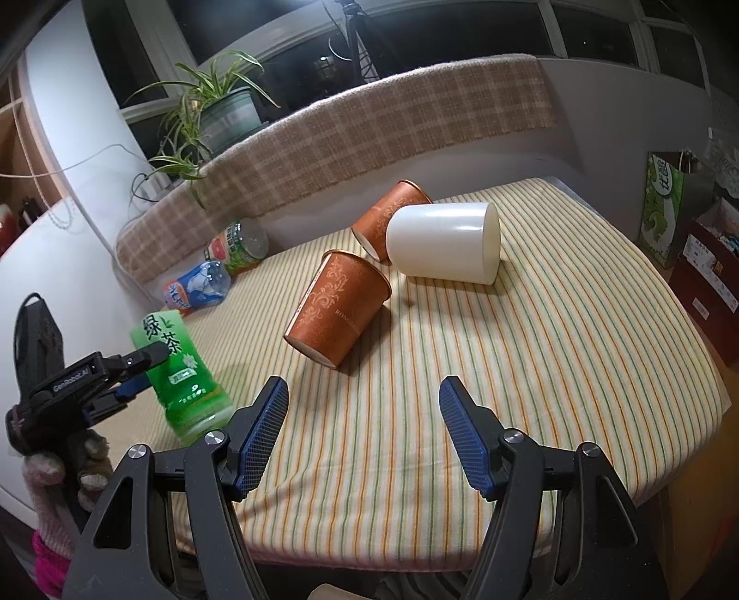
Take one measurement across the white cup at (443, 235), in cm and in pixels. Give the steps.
True size: about 6.6 cm
Edges: (443, 203), (443, 279)
Apparent size = 279 - 203 = 76 px
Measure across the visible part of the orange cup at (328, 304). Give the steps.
True size: about 5.6 cm
Edges: (307, 290), (365, 327)
Apparent size = sqrt((365 - 307)^2 + (327 - 290)^2) = 69 px
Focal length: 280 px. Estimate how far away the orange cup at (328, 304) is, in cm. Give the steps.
Distance = focal length * true size / apparent size = 280 * 5.6 / 69 = 22.7 cm
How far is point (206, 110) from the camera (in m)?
0.392
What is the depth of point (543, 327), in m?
0.191
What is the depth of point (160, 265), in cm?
51.0
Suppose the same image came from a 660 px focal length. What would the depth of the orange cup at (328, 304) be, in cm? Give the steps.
Distance = focal length * true size / apparent size = 660 * 5.6 / 69 = 53.6 cm
